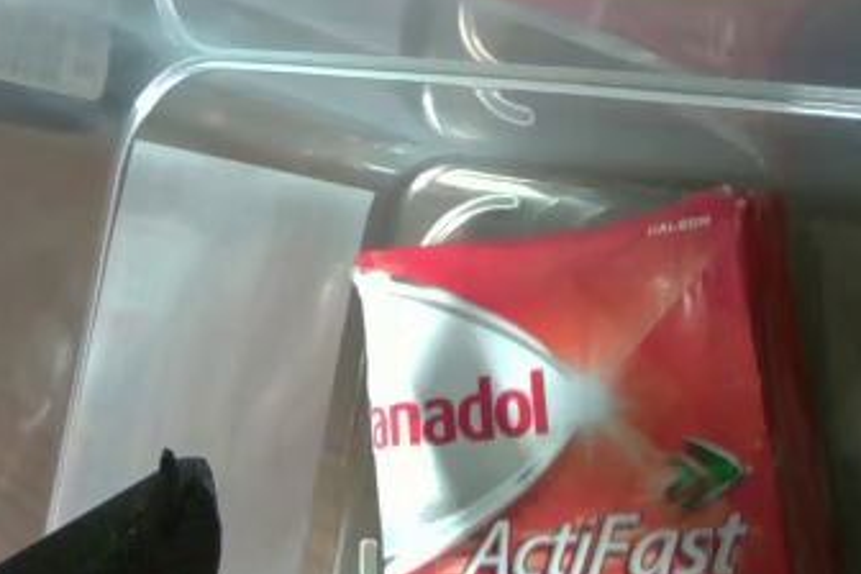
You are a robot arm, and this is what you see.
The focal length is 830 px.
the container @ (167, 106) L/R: Left.
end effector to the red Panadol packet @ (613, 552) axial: 1.3 cm.
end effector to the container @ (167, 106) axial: 5.6 cm.
